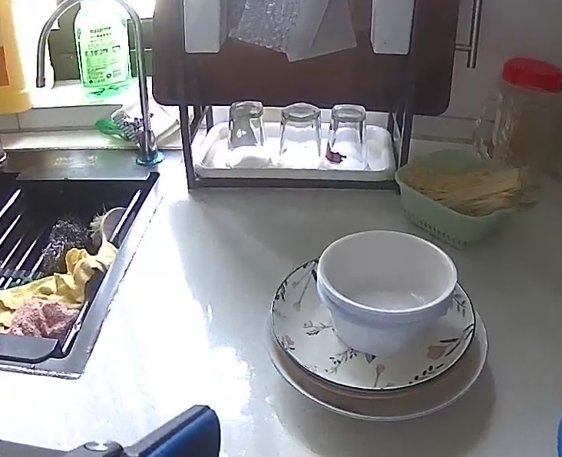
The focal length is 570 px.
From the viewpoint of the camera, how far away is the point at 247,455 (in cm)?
44.5

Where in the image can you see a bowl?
(388, 293)

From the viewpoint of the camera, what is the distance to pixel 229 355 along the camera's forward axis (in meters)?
0.540

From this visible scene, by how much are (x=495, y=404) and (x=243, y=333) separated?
0.251 m

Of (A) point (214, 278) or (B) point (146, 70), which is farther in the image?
(B) point (146, 70)

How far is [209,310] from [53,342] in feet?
0.559

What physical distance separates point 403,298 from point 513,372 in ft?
0.426

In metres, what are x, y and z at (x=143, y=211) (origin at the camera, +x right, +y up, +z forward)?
(-0.183, 0.024, 0.751)

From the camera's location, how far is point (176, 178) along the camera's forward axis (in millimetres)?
818

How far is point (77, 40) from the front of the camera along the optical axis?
0.906m

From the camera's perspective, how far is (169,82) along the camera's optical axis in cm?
79.9

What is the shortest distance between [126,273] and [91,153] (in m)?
0.331

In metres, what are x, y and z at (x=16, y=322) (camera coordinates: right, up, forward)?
(-0.307, -0.099, 0.605)

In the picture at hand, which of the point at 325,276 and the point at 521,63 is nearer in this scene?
the point at 325,276

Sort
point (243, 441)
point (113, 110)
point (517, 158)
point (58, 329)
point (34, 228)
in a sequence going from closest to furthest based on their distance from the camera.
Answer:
point (243, 441)
point (58, 329)
point (517, 158)
point (34, 228)
point (113, 110)

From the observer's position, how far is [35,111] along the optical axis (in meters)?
0.962

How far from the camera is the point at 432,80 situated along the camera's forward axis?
0.767 meters

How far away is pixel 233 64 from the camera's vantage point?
76.9 cm
